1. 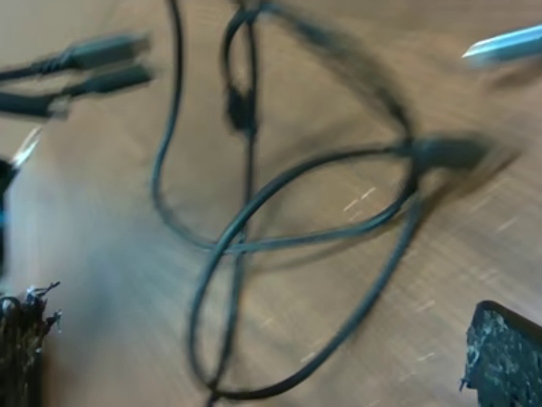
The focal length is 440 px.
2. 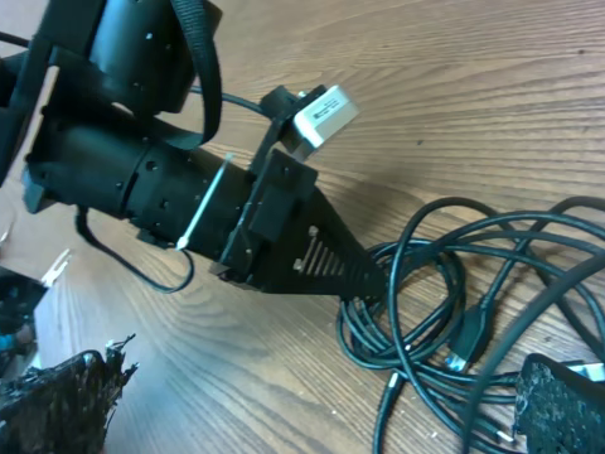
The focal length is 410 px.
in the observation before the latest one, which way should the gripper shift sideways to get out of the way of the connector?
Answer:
Left
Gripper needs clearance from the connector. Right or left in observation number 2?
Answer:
Left
